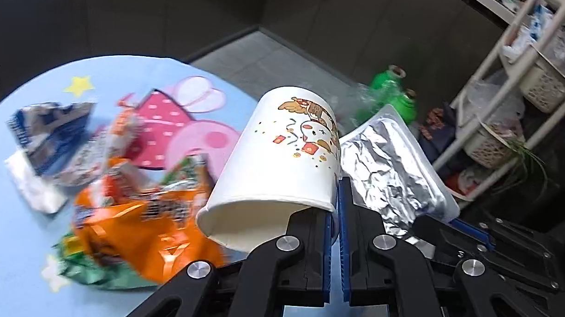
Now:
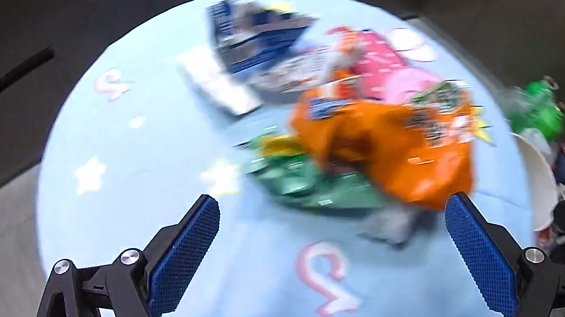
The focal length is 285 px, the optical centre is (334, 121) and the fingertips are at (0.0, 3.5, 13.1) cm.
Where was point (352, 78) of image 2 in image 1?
[119, 166]
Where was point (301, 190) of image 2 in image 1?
[98, 280]
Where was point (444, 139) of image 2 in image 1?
[187, 220]
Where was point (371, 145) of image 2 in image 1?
[115, 247]
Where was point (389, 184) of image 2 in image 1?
[144, 272]
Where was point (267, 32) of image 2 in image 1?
[58, 128]
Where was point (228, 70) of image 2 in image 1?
[37, 173]
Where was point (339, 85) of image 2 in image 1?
[107, 178]
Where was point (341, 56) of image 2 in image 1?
[117, 139]
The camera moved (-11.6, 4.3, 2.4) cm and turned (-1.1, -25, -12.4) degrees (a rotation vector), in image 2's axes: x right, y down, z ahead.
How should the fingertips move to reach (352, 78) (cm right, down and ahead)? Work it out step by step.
In image 1: (119, 166)
Lens distortion: too large to triangulate
Estimated depth ≈ 24.5 cm
Right of the camera = (x - centre x) × depth / focal length = (352 - 334) × 24.5 / 285 = 1.5 cm
Down from the camera = (y - centre y) × depth / focal length = (78 - 121) × 24.5 / 285 = -3.7 cm
From the fingertips = (right, down, depth) - fingertips = (1.5, -3.7, 24.5) - (0.0, 3.5, 13.1) = (1.5, -7.2, 11.4) cm
Between the fingers? no
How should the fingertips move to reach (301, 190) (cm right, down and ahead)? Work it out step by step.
In image 1: (98, 280)
Lens distortion: too large to triangulate
Estimated depth ≈ 19.9 cm
Right of the camera ≈ -2.4 cm
Down from the camera ≈ 5.0 cm
From the fingertips = (right, down, depth) - fingertips = (-2.4, 5.0, 19.9) - (0.0, 3.5, 13.1) = (-2.4, 1.5, 6.8) cm
Between the fingers? no
